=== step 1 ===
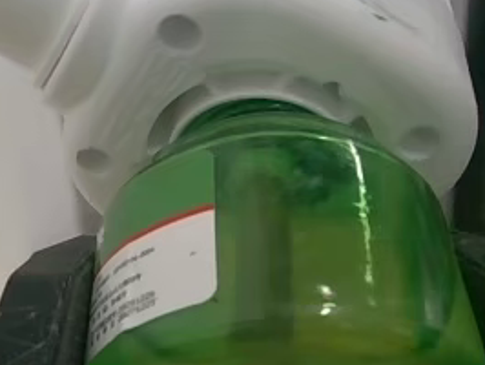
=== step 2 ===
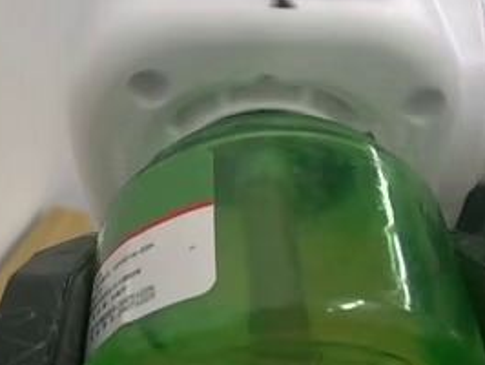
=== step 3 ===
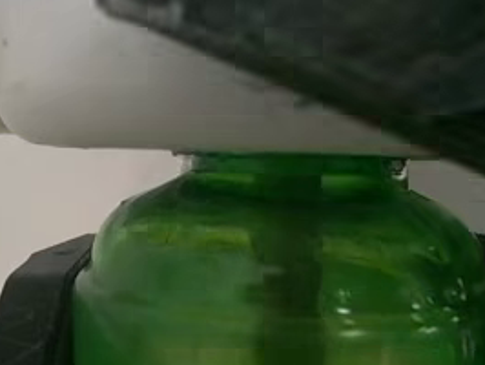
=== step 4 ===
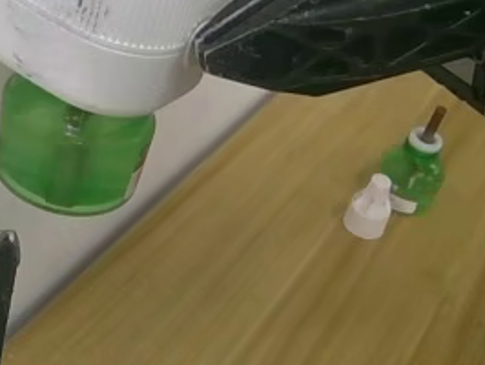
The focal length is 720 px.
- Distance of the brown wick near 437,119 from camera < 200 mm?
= no
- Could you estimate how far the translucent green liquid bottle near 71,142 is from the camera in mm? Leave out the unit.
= 177
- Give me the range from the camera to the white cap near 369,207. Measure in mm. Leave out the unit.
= 456
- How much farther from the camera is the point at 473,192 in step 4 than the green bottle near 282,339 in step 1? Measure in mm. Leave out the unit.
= 458
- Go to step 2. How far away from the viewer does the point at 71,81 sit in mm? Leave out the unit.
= 88
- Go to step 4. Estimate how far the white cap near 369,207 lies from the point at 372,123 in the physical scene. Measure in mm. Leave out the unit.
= 126
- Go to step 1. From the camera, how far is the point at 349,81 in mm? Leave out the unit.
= 89
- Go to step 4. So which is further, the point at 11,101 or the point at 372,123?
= point at 372,123
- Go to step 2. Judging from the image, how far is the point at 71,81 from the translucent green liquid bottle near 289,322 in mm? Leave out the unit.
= 43
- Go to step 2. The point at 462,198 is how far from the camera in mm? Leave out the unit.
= 103
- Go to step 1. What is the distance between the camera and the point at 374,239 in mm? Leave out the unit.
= 68
